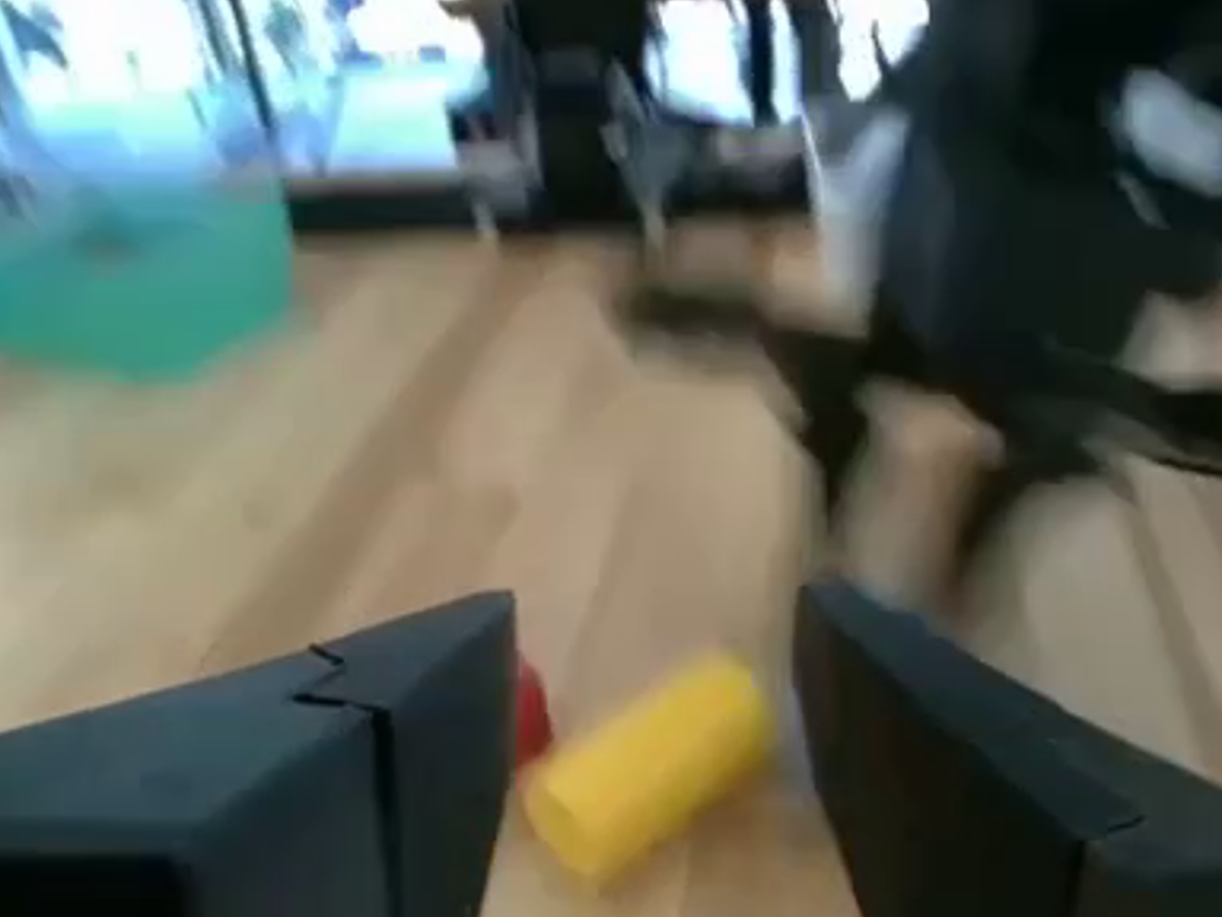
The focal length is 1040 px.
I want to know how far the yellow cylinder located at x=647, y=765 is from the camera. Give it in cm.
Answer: Roughly 25.0 centimeters.
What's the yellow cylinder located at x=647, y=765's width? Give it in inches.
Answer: I'd put it at 1.3 inches.
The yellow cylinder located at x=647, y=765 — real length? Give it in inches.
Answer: Approximately 2.6 inches.
